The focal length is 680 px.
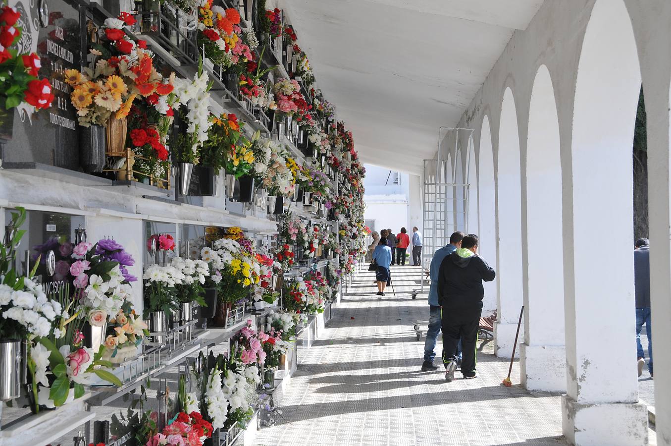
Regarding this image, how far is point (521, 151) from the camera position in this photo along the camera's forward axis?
24.5ft

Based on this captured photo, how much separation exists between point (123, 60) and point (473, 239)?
221 inches

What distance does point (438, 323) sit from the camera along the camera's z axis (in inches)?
332

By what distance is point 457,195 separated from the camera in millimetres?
15055

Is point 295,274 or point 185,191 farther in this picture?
point 295,274

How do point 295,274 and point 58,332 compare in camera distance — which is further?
point 295,274

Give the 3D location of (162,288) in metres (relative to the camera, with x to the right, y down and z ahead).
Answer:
(-0.88, 0.33, 3.46)

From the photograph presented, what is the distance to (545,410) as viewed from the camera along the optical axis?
250 inches

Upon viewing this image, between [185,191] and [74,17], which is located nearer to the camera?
[74,17]

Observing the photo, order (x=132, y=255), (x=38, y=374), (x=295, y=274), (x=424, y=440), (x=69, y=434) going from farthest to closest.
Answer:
(x=295, y=274) → (x=424, y=440) → (x=132, y=255) → (x=69, y=434) → (x=38, y=374)

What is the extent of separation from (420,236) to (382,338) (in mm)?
19396

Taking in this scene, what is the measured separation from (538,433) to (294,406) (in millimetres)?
2257

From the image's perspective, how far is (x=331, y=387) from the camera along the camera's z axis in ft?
24.2

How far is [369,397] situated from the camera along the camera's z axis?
691cm

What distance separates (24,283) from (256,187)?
362cm

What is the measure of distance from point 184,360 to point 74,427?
165 centimetres

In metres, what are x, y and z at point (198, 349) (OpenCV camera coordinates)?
(-0.82, 0.76, 4.09)

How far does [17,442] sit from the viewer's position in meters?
2.08

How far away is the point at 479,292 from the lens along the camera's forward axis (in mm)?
7590

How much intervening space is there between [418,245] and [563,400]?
76.4 feet

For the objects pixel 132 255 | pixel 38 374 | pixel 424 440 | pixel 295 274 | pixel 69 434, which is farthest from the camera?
pixel 295 274

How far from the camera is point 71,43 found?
105 inches

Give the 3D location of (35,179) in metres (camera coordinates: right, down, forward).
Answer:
(-1.05, -0.15, 2.39)
